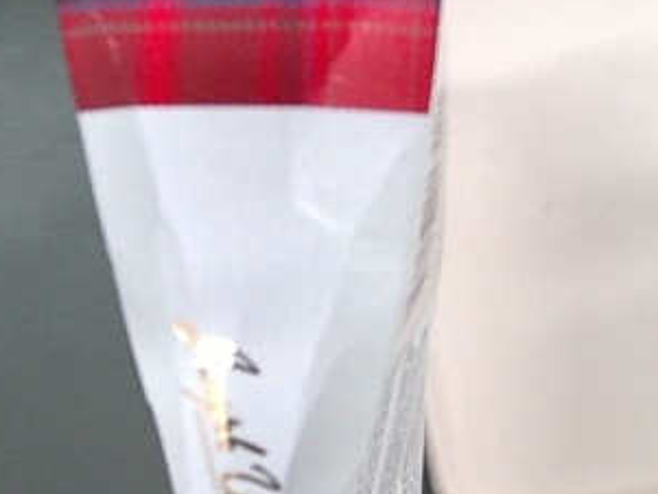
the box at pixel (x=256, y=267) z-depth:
12.2 centimetres.
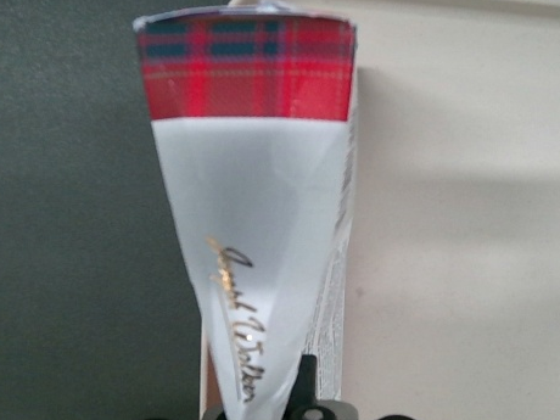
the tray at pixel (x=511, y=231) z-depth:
20.9 centimetres.
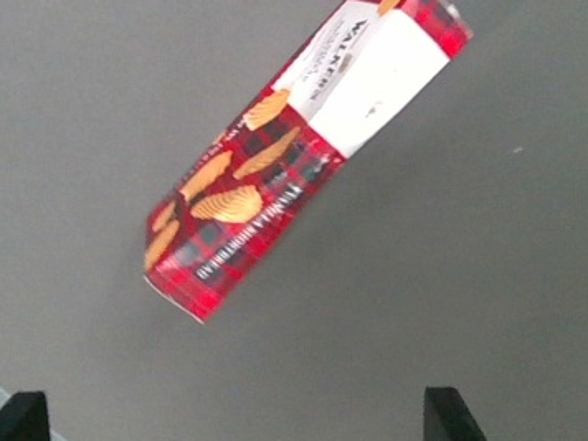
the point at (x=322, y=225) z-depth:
46.1 centimetres.
